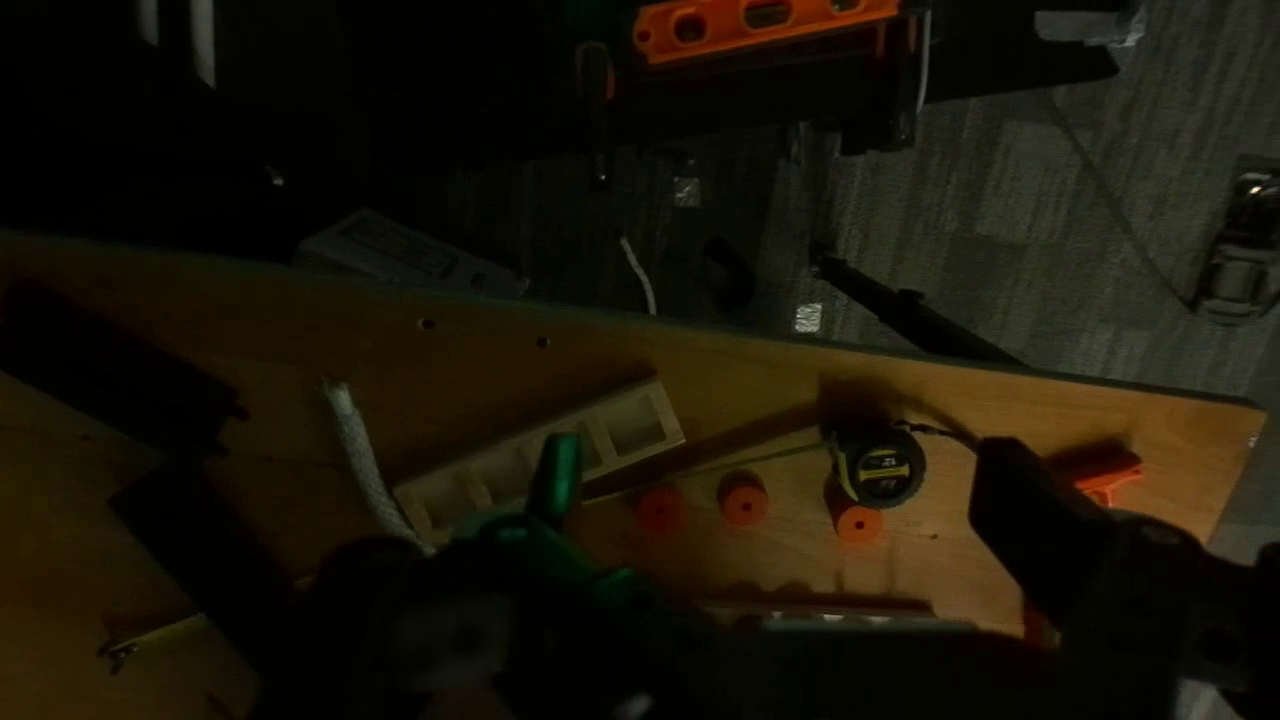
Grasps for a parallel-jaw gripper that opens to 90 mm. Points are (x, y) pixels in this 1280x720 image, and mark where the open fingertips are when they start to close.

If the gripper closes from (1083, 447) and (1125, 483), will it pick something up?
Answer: Yes

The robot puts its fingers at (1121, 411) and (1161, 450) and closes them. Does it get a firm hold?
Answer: No

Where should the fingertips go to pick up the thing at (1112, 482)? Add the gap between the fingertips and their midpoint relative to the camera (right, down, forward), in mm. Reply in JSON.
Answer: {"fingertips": [[1076, 440], [1136, 487]], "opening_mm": 69, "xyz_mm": [357, 78, 565]}

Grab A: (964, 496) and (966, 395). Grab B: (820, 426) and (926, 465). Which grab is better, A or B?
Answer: B

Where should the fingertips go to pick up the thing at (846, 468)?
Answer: [[849, 408], [851, 509]]

